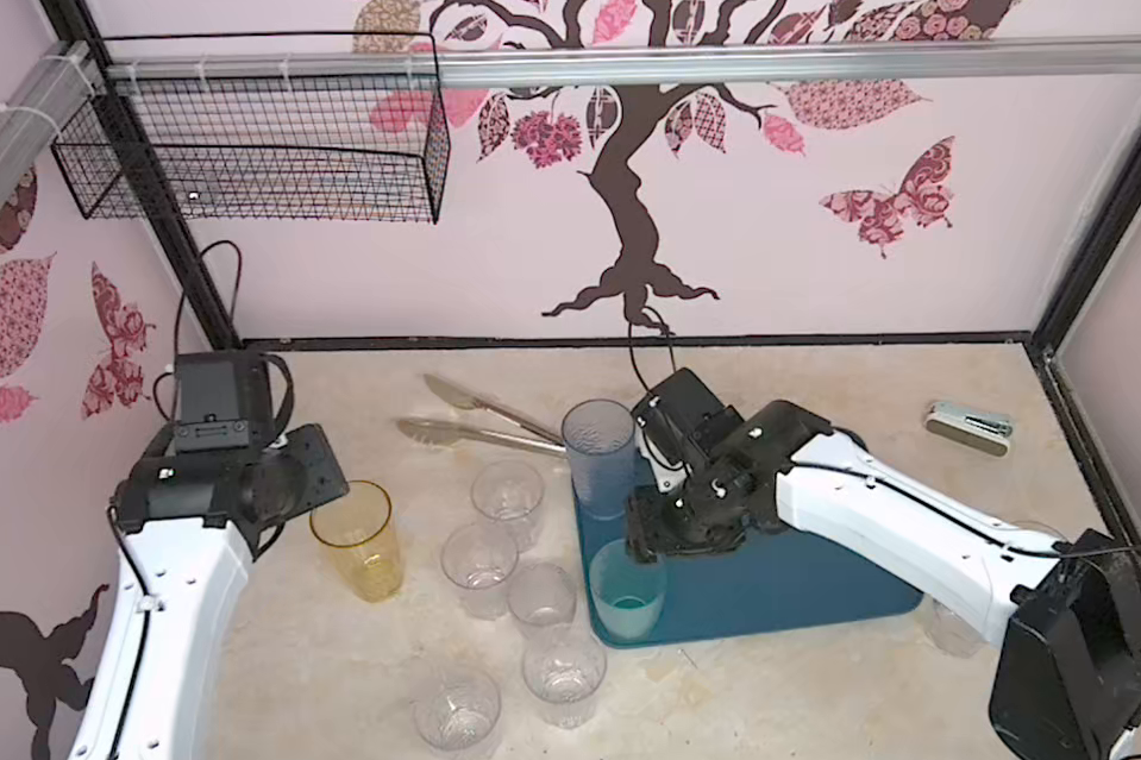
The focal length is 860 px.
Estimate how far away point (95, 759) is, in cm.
42.1
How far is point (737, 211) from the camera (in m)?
1.13
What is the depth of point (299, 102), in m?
0.94
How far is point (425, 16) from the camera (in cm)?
91.4
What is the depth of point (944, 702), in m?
0.92
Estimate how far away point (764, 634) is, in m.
0.95
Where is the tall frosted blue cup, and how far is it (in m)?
(600, 433), 1.012 m
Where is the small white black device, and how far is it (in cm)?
(990, 433), 110.9 cm
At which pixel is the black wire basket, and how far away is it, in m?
(356, 150), 0.817 m
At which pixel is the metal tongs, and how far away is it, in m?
(491, 422), 1.137 m
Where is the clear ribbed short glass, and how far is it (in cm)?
(457, 711), 88.6 cm
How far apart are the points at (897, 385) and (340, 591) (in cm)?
77.3
